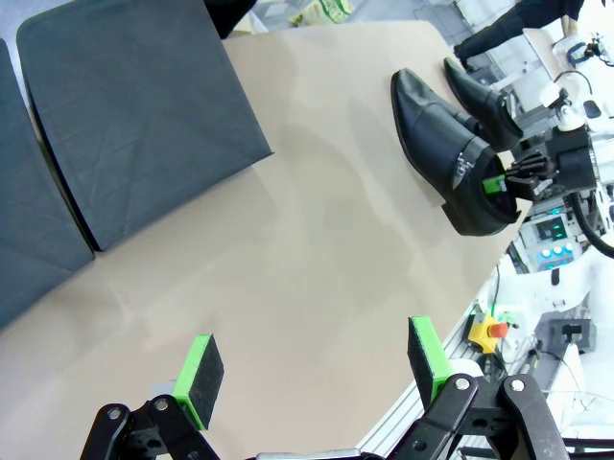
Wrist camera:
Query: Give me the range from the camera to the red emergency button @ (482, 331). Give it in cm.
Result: approx. 73.7 cm
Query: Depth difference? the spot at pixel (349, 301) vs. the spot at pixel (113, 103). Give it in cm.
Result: approx. 19.1 cm
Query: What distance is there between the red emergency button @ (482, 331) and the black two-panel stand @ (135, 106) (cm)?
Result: approx. 81.0 cm
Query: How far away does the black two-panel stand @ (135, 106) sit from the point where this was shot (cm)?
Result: approx. 29.2 cm
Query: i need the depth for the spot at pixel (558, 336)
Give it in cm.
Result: approx. 254.0 cm
